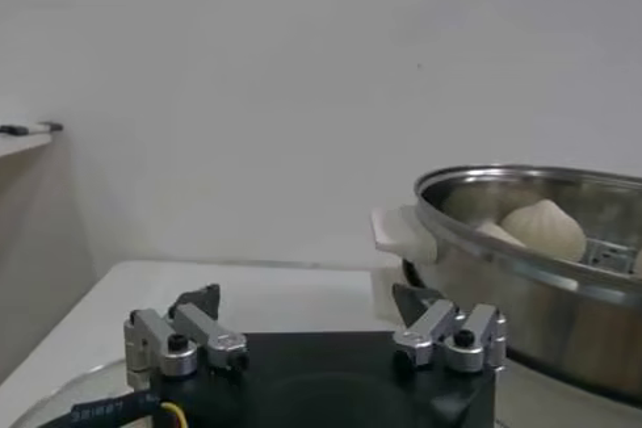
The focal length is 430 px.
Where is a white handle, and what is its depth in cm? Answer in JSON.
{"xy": [405, 239], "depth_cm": 32.7}
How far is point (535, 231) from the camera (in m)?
0.41
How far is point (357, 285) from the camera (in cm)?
66.0
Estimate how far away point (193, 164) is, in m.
0.68
